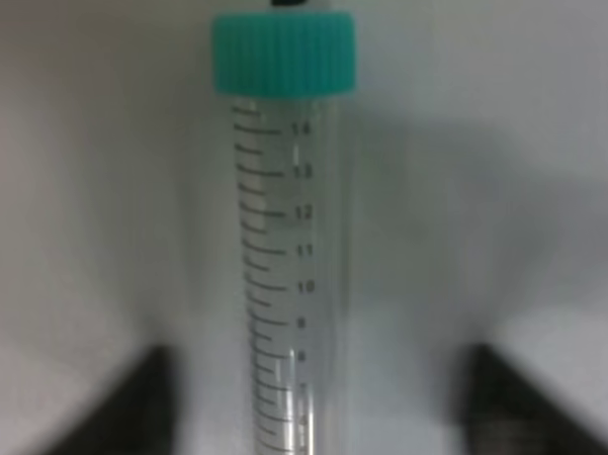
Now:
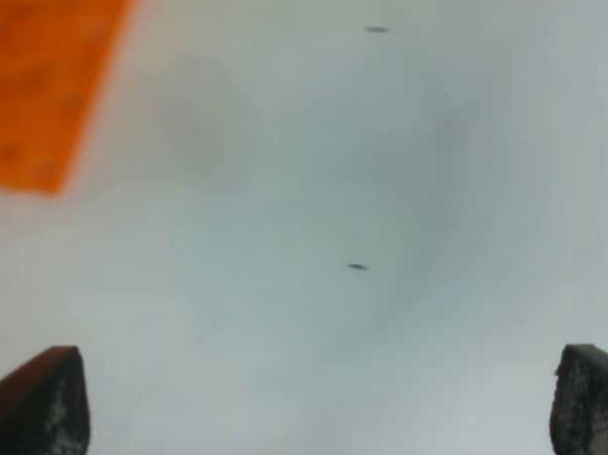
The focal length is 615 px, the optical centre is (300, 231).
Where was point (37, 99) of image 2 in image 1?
out of view
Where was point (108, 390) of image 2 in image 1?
out of view
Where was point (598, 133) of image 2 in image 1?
out of view
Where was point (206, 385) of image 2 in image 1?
out of view
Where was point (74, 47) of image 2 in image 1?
out of view
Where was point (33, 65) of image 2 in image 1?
out of view
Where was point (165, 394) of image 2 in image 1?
out of view
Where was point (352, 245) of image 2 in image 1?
out of view
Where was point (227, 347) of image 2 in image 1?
out of view
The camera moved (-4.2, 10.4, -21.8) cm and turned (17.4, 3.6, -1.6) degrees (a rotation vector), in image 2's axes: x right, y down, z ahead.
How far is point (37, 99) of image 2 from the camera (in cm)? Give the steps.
In image 1: out of view, so can't triangulate
Depth: about 27.8 cm
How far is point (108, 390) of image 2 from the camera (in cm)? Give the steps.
In image 1: out of view, so can't triangulate
Depth: about 32.3 cm
